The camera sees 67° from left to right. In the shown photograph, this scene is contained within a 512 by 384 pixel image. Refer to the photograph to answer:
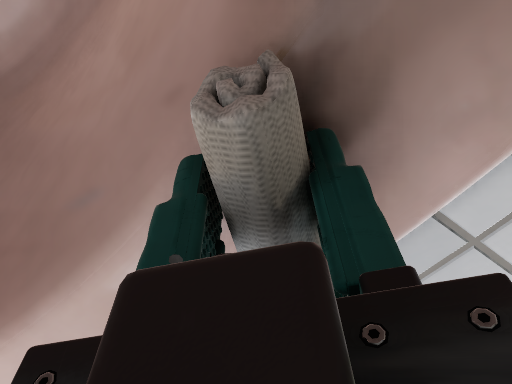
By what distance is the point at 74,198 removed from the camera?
25.8 cm

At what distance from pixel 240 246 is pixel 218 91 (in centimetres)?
5.3

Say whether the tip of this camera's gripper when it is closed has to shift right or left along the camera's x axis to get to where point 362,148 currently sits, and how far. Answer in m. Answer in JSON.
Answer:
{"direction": "right", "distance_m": 0.044}

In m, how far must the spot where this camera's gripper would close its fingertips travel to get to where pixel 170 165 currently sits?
0.05

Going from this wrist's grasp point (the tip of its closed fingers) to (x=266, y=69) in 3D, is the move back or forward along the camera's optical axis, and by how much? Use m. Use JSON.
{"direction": "back", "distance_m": 0.029}

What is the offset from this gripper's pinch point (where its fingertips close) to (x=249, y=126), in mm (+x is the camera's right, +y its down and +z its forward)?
(-4, -8, -57)

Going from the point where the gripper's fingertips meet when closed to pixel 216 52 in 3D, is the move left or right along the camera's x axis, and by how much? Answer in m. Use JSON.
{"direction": "left", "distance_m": 0.020}

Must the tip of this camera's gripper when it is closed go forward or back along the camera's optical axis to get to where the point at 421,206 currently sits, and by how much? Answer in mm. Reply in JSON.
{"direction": "forward", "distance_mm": 29}

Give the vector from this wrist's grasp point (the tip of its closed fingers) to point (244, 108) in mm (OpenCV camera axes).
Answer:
(-5, -13, -58)

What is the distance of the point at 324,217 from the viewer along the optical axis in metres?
0.11

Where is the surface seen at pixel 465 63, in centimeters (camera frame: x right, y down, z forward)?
(7.9, -4.9, 14.6)

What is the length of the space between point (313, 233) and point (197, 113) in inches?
2.46

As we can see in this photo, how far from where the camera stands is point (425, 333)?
0.06 metres

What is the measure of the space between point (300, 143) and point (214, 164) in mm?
29

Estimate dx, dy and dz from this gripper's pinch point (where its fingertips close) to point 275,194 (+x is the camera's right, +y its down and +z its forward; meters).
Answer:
(0.003, 0.009, -0.043)

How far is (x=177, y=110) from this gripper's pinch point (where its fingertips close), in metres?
0.06

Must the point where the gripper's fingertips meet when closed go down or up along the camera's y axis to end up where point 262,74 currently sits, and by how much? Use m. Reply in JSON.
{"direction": "up", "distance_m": 0.028}

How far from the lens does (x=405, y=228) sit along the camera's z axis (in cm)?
19.5

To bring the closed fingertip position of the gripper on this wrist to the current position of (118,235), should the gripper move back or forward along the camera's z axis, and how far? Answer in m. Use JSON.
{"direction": "forward", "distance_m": 0.047}

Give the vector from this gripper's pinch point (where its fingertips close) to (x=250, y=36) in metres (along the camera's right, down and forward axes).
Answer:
(-0.005, -0.055, 0.000)
